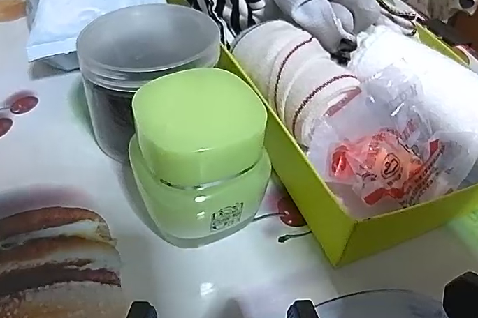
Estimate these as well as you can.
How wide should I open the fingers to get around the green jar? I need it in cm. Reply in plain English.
Best guess: 5.6cm.
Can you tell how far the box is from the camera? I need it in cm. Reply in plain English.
Around 16.8cm.
